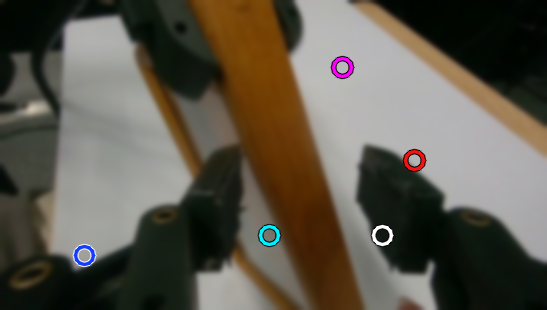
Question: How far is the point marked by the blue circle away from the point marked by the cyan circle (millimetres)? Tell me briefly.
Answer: Roughly 180 mm in a straight line.

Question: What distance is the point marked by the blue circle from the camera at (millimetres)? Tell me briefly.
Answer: About 217 mm from the camera.

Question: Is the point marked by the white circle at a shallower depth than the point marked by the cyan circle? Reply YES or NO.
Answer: YES

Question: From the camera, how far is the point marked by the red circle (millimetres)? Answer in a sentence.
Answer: Its depth is about 307 mm.

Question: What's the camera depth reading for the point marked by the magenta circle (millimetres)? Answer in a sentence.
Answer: The point marked by the magenta circle sits about 414 mm away.

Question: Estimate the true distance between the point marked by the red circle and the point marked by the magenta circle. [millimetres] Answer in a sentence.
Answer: I'd say 180 mm.

